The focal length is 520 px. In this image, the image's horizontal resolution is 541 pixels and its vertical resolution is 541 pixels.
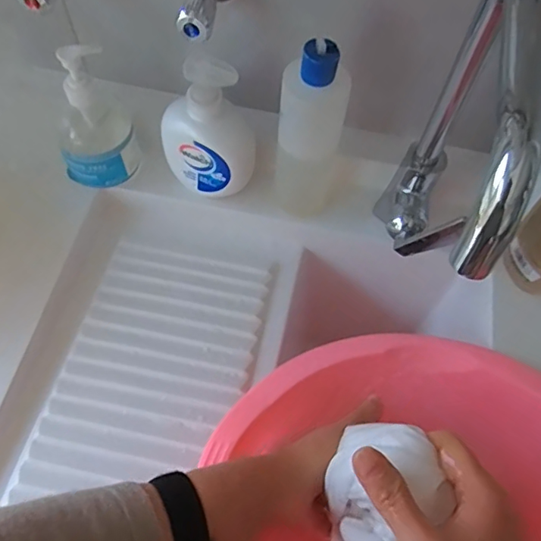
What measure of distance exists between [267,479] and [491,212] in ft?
0.736

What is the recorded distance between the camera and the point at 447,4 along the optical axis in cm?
51.2

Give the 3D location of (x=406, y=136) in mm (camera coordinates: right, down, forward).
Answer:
(153, -151, 584)

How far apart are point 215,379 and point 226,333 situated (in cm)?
5.3

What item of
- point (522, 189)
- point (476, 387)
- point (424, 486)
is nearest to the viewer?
point (522, 189)

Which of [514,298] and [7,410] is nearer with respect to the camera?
[7,410]

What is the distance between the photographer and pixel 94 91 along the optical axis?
53.7 centimetres

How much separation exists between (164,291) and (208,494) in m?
0.302

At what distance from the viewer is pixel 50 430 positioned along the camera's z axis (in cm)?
51.1

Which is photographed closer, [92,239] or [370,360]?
[370,360]

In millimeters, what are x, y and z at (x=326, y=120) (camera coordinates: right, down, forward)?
(55, -147, 510)

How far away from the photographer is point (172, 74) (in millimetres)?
656

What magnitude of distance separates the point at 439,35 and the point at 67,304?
482 mm

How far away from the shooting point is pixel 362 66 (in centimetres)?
56.4

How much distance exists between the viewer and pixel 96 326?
0.567m

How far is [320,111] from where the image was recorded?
19.76 inches

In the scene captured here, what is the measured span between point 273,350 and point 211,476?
0.234m

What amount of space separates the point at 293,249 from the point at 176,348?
183 mm

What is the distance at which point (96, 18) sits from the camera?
0.580m

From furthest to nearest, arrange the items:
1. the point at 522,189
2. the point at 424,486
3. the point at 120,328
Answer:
1. the point at 120,328
2. the point at 424,486
3. the point at 522,189

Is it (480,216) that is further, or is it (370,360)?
(370,360)

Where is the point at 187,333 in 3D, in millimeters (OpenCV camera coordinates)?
(-91, 69, 570)

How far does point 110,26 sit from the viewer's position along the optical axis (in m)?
0.594
